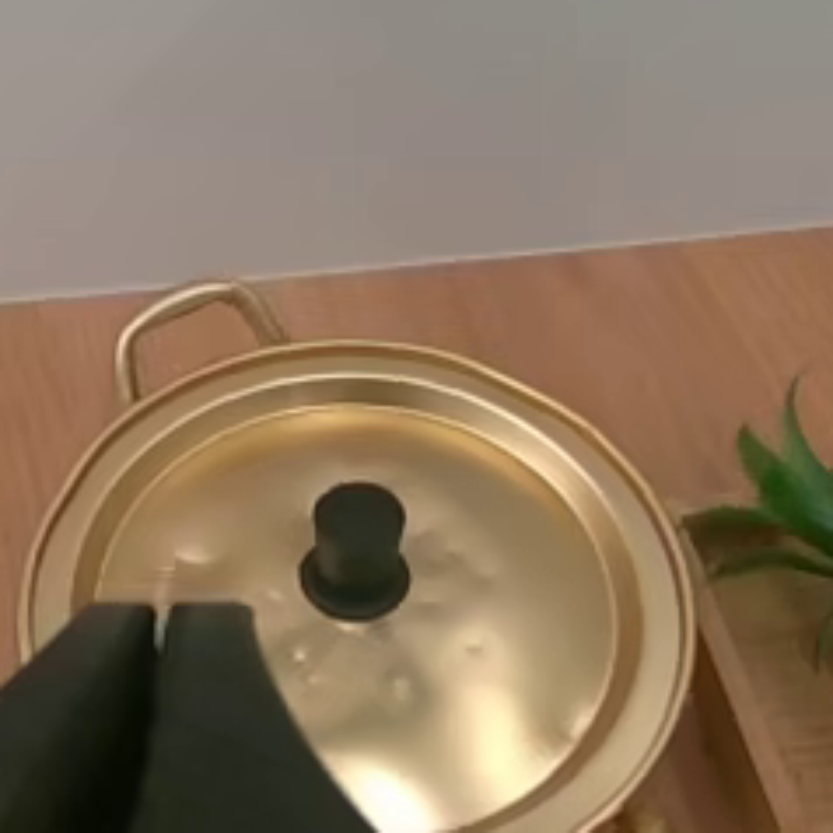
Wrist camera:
What is the distance between the black knob at 351,568 and the gold pot at 463,572, measured point to point? Tell me briefly.
Answer:
About 3.6 cm.
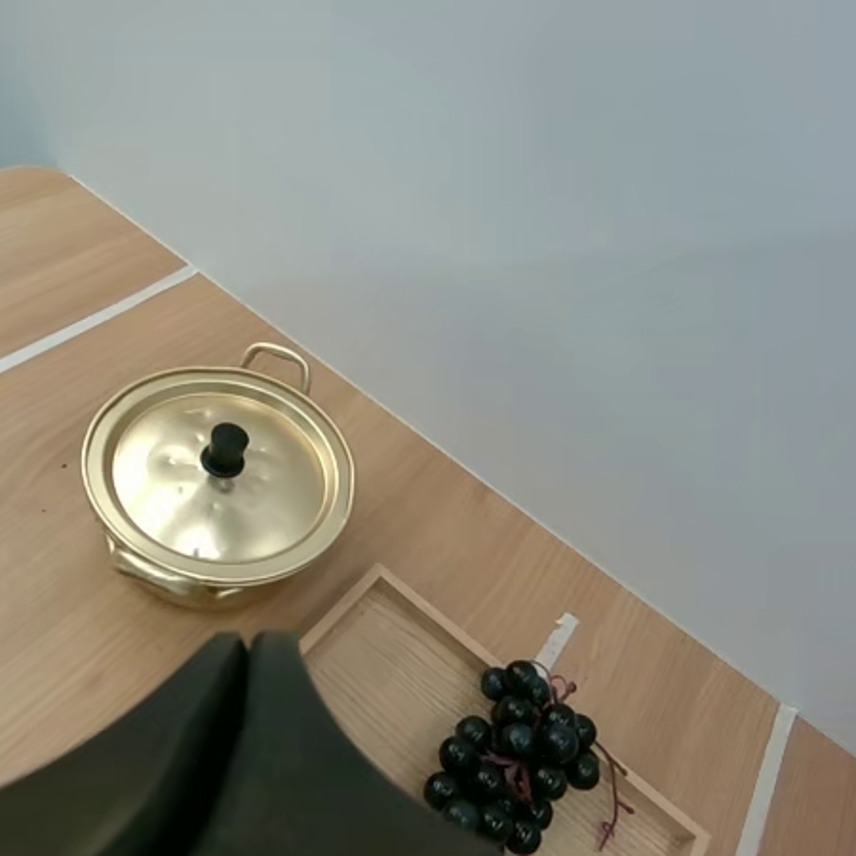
What is the distance between the gold pot at 219,474 and the wooden tray at 396,670, measured point to point? Tell me briefly.
Answer:
About 16.9 cm.
